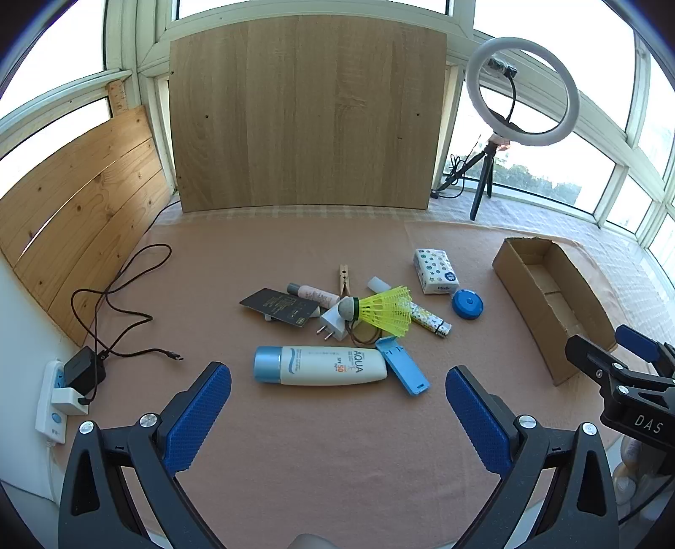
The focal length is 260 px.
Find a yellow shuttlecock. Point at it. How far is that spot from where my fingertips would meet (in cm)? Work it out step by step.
Where the fingertips would meet: pixel (338, 355), depth ≈ 13.1 cm
Yellow shuttlecock: pixel (387, 309), depth ≈ 28.7 cm
Forward = object depth - fingertip depth = 28.7 - 13.1 = 15.6 cm
Right of the fingertips ≈ 5.5 cm
Down from the fingertips ≈ -1.0 cm
Distance = sqrt(forward^2 + right^2 + down^2) = sqrt(15.6^2 + 5.5^2 + (-1.0)^2) = 16.6 cm
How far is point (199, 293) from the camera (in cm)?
35.0
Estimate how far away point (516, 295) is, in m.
0.359
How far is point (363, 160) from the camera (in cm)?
46.8
